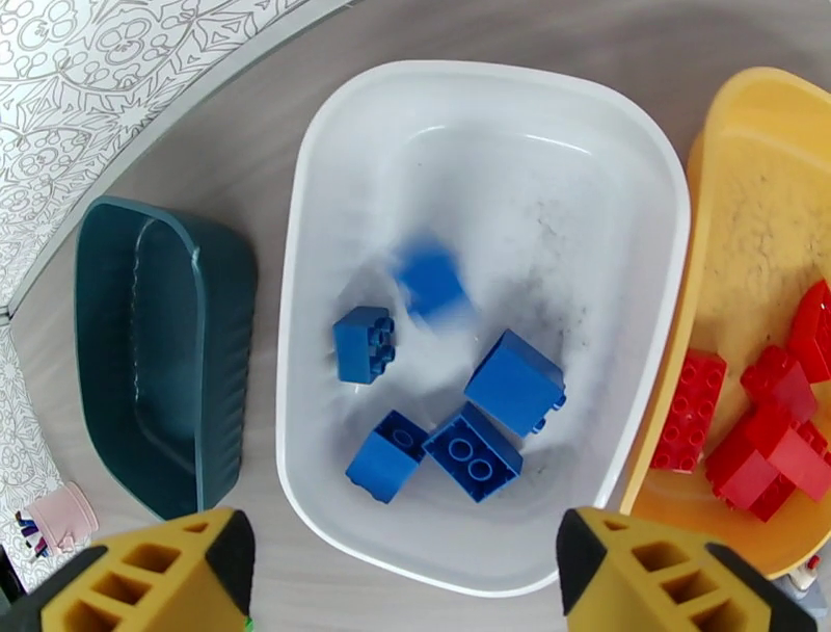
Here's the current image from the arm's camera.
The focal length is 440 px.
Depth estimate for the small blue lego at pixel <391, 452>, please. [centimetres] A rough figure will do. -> 23 cm.
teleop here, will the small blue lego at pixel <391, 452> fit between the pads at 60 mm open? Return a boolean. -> True
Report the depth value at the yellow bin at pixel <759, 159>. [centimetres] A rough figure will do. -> 16 cm.
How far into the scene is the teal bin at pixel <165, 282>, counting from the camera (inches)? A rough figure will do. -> 12 in.
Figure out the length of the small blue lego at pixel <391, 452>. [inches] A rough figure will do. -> 2 in.
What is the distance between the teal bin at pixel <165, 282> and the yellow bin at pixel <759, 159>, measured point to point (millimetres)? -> 409 mm.
